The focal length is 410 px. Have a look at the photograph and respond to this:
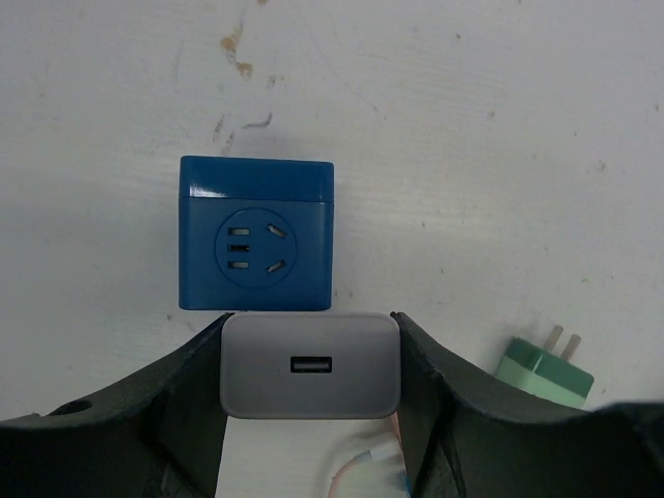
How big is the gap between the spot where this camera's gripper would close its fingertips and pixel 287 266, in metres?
0.022

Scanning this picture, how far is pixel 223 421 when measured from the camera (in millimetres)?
121

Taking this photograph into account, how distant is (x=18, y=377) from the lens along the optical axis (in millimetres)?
200

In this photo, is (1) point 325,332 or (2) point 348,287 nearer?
(1) point 325,332

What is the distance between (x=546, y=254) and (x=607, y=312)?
0.181 feet

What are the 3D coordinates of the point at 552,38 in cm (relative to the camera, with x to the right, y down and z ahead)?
(12.0, -12.0, 22.4)

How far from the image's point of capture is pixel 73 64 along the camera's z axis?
193 mm

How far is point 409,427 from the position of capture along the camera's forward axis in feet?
0.365

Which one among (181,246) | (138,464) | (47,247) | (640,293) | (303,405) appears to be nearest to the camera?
(138,464)

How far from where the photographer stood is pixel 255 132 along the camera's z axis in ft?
0.679

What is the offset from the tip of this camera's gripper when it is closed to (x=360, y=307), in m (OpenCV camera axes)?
(0.020, 0.006, 0.073)

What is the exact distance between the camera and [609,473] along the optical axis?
3.7 cm

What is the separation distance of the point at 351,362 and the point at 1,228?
189mm

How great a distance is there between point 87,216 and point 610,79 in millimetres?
295

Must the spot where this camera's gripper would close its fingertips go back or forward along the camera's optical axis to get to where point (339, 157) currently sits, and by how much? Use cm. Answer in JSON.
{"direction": "forward", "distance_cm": 6.5}

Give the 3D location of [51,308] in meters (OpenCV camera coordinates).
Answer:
(-0.144, 0.028, 0.200)

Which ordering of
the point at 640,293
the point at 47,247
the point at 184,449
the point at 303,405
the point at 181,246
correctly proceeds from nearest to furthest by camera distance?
the point at 184,449
the point at 303,405
the point at 181,246
the point at 47,247
the point at 640,293

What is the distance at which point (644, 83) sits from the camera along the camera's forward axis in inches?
9.19

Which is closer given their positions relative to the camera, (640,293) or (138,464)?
(138,464)

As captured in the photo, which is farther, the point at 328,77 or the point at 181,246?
the point at 328,77

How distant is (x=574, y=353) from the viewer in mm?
240

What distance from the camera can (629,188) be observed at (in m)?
0.237

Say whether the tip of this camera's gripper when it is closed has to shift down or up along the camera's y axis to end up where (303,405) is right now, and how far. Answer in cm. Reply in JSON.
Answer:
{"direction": "down", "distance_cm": 2.0}

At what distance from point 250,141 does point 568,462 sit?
0.640 ft

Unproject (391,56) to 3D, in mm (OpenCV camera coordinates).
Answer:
(28, -104, 213)

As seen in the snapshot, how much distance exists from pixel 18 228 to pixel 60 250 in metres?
0.022

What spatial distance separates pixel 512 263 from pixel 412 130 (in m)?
0.094
